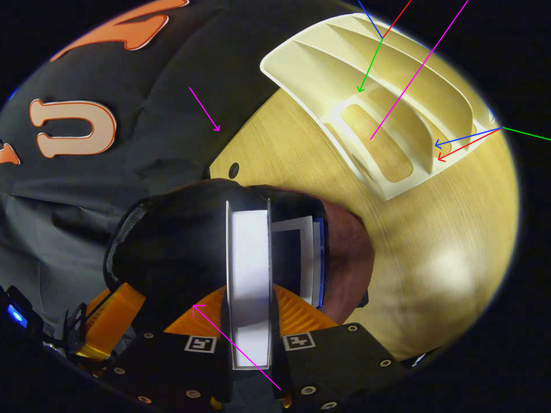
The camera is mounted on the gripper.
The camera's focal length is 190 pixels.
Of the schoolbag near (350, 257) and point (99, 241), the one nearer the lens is the schoolbag near (350, 257).
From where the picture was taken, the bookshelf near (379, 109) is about 24.6cm away.
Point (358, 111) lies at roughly 27.8cm from the camera.
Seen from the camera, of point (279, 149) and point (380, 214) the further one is point (279, 149).
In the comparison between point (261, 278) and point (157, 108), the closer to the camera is point (261, 278).
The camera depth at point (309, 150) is 37.9cm.
